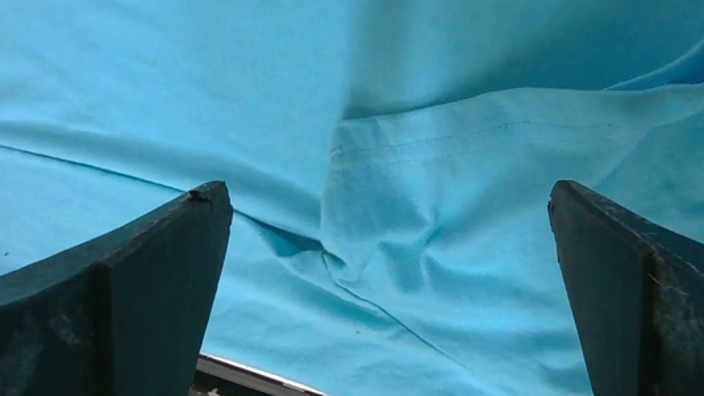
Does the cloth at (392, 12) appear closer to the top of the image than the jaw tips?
Yes.
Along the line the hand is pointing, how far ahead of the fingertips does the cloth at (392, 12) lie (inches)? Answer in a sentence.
Along the tool axis, the cloth sits beyond the tool tip by 3.6 inches.
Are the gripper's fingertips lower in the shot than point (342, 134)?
Yes.
